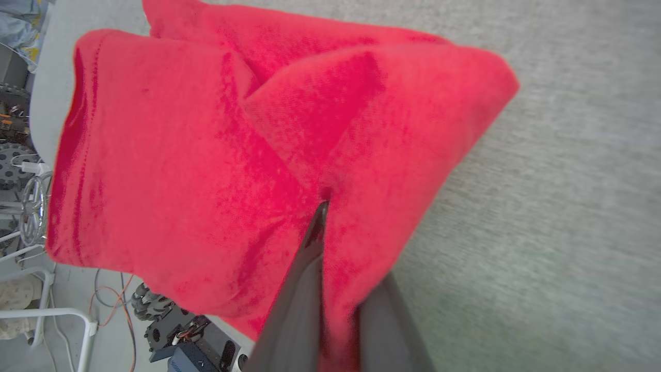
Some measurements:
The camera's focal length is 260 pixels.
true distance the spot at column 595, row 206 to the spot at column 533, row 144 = 3cm
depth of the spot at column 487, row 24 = 9cm
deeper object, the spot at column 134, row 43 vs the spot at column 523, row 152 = The spot at column 134, row 43
